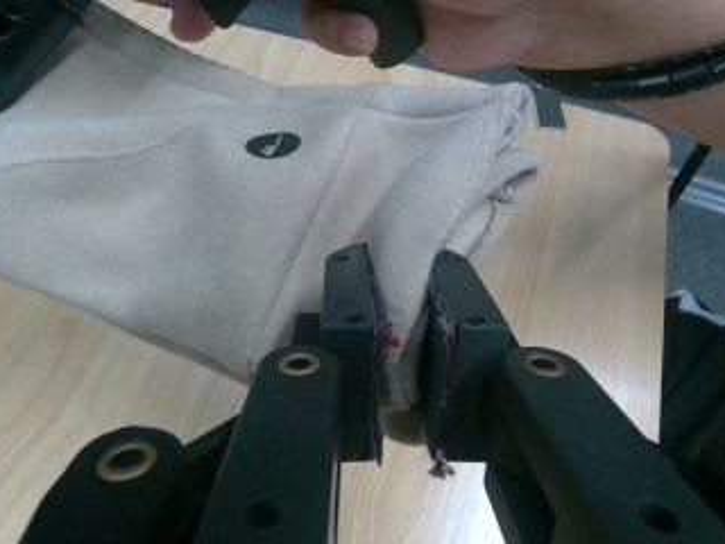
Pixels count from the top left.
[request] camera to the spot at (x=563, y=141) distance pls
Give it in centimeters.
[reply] 39.3 centimeters
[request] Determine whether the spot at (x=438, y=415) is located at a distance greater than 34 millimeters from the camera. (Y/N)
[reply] Y
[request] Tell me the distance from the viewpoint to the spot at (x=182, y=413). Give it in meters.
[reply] 0.274 meters
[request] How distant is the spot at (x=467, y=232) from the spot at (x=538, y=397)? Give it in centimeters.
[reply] 5.8 centimeters
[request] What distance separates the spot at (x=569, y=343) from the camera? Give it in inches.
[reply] 12.0 inches
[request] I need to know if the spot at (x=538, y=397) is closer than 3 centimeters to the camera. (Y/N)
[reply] N
